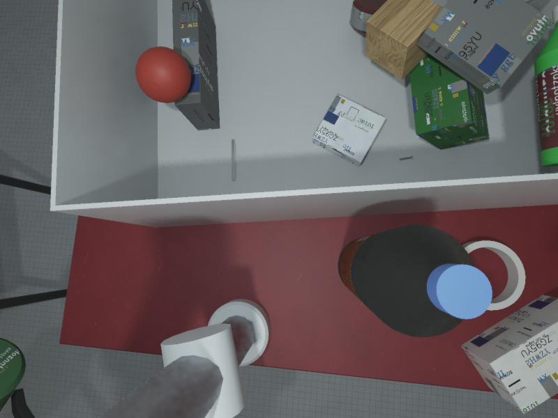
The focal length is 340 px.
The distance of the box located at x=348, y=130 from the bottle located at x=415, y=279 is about 31.9 cm.
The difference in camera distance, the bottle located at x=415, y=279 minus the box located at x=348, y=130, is -27.4 cm.
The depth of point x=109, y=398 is 126.0 cm.
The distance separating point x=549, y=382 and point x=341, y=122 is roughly 40.9 cm.
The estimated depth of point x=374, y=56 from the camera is 42.6 cm.
